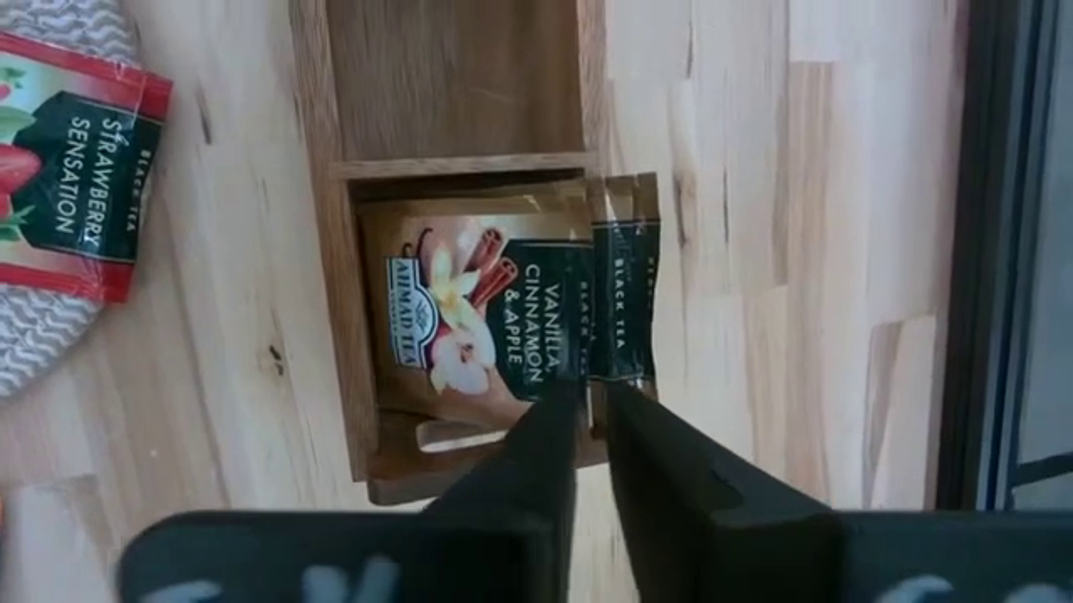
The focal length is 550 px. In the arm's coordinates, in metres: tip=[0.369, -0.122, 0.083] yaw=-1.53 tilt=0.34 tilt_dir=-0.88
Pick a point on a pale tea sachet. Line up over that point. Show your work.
Pale tea sachet: pixel (478, 319)
Going straight down, the gripper lands at: (544, 355)
Gap right in the picture ~ -0.015 m
Gap up in the picture ~ 0.009 m
Picture right, in the arm's axes = (cos(yaw), sin(yaw)) = (cos(-1.53), sin(-1.53)) = (0.041, -0.999)
Picture up, in the arm's axes = (-sin(yaw), cos(yaw)) = (0.999, 0.041)
Move = gap right * picture right + gap up * picture up = -0.015 * (0.041, -0.999) + 0.009 * (0.999, 0.041) = (0.008, 0.015) m
Goal = tip + move = (0.369, -0.122) + (0.008, 0.015) = (0.377, -0.107) m
Length of the move = sqrt(0.008**2 + 0.015**2) = 0.017 m
Already lined up (within 0.02 m)? 0.017 < 0.02, so yes
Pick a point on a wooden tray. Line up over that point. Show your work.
Wooden tray: pixel (344, 285)
Going straight down, the gripper lands at: (544, 355)
Gap right in the picture ~ -0.049 m
Gap up in the picture ~ 0.018 m
Picture right, in the arm's axes = (cos(yaw), sin(yaw)) = (cos(-1.53), sin(-1.53)) = (0.041, -0.999)
Picture up, in the arm's axes = (-sin(yaw), cos(yaw)) = (0.999, 0.041)
Move = gap right * picture right + gap up * picture up = -0.049 * (0.041, -0.999) + 0.018 * (0.999, 0.041) = (0.016, 0.050) m
Goal = tip + move = (0.369, -0.122) + (0.016, 0.050) = (0.385, -0.072) m
Length of the move = sqrt(0.016**2 + 0.050**2) = 0.052 m
Already lined up (within 0.02 m)? 0.052 >= 0.02, so no
